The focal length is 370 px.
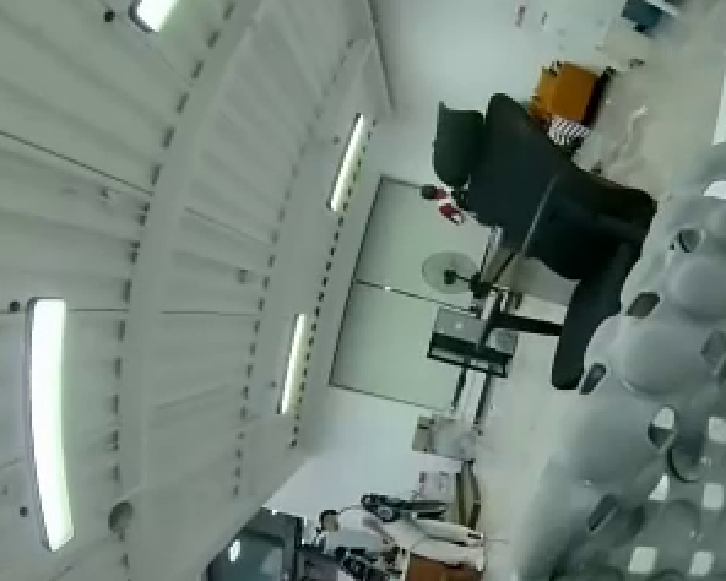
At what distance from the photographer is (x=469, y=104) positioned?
5.065m

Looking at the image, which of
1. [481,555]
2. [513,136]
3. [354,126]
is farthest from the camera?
[354,126]

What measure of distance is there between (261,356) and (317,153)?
91.47 inches

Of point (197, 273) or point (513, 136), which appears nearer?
point (513, 136)

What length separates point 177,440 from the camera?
3.176m

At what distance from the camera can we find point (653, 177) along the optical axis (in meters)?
1.779

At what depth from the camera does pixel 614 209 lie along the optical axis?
2.693ft

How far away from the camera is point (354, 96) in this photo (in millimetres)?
4760

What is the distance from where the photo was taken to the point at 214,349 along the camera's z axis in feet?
11.887

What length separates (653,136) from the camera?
76.27 inches

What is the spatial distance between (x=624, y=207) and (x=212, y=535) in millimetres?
4244

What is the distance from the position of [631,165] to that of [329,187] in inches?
138.91

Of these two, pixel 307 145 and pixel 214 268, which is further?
pixel 307 145

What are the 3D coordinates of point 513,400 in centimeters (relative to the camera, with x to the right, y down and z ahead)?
(149.4, 109.2, 345.7)

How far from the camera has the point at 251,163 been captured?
3.577 m

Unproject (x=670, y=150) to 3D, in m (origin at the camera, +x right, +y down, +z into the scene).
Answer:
(1.591, -0.927, 1.650)

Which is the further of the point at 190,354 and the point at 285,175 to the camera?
the point at 285,175

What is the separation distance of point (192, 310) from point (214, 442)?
140.2 cm

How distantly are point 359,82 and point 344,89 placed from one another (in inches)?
16.51

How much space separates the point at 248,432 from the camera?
4332mm

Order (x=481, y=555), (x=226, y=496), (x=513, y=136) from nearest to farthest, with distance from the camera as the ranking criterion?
(x=513, y=136) < (x=481, y=555) < (x=226, y=496)

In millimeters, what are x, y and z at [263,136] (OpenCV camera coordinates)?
(-932, -1390, 3625)

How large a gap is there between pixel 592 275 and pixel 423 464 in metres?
4.891
